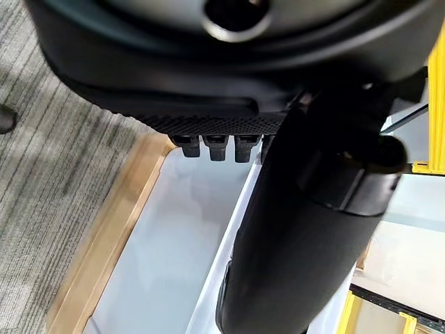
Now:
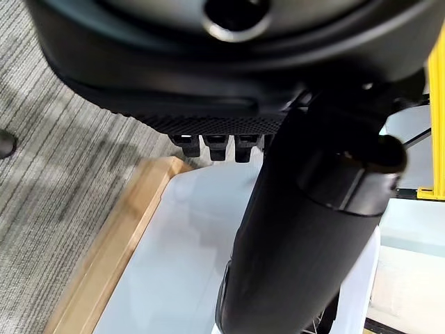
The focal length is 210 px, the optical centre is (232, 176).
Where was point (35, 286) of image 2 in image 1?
[46, 254]
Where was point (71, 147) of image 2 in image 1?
[69, 122]
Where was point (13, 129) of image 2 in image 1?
[12, 103]
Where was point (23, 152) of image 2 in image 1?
[24, 127]
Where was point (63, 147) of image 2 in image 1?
[62, 121]
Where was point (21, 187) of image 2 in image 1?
[24, 161]
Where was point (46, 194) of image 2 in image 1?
[48, 168]
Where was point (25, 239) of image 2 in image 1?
[33, 211]
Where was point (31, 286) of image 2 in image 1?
[42, 254]
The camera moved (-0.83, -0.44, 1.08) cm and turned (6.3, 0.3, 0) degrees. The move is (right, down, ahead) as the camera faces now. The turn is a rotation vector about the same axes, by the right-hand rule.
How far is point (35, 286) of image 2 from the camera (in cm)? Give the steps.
Match in image 1: (46, 254)
Lens distortion: small
Corrected for the turn = (46, 254) rotated by (-6.3, -0.3, 0) degrees = (35, 282)
Disparity in y = 282 - 286 = -4 px, too small to triangulate
Estimated depth ~ 44.1 cm
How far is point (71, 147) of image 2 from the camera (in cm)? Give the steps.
Match in image 1: (69, 122)
Lens distortion: small
Corrected for the turn = (69, 122) rotated by (-6.3, -0.3, 0) degrees = (71, 146)
Disparity in y = 146 - 147 = -1 px, too small to triangulate
Estimated depth ~ 46.4 cm
